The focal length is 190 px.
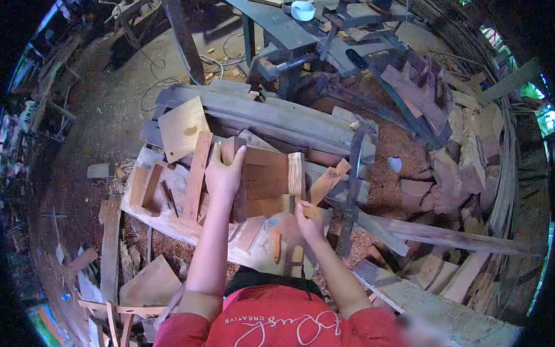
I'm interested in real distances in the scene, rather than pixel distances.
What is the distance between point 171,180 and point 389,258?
1.473 m

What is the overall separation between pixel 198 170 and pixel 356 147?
1.802 feet

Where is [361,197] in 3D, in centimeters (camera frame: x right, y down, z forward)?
(30.9, 8.7, 63.1)

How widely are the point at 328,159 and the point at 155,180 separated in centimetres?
70.6

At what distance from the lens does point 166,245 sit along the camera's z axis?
3.888 feet

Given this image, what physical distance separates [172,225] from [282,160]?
47.6cm

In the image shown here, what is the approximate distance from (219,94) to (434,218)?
67.74 inches

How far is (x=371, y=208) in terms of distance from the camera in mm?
1303

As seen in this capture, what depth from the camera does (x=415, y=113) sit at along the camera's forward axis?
62.5 cm

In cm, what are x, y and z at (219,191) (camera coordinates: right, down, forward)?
(-10.7, 3.2, 32.6)

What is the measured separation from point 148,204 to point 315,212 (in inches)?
24.16

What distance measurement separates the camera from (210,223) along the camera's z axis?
30.4 centimetres

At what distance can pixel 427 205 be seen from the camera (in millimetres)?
1127

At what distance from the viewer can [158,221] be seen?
59.5cm

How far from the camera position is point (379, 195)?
52.09 inches

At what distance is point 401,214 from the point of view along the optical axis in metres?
1.221

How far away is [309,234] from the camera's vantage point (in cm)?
42.9

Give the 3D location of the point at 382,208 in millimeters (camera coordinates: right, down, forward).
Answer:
(827, 269, 1272)
